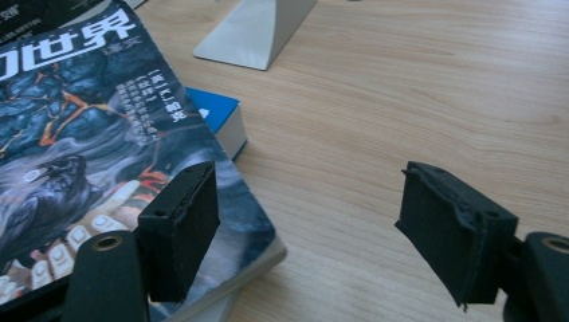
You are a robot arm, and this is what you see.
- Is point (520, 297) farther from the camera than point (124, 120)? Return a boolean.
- false
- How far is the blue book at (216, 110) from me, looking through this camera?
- Somewhere near 17.7 cm.
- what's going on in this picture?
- a black two-fingered gripper is held open over a light wooden table, with an illustrated magazine and other books on the left and a pale metallic stand at the top.
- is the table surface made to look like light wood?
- yes, the table has a light wood grain look.
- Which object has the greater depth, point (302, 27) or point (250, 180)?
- Probably point (302, 27).
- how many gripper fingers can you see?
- there are two gripper fingers.
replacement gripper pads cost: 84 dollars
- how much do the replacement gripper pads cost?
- the replacement gripper pads cost 84 dollars.
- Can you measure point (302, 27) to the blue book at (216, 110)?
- Straight line: 17.1 cm.
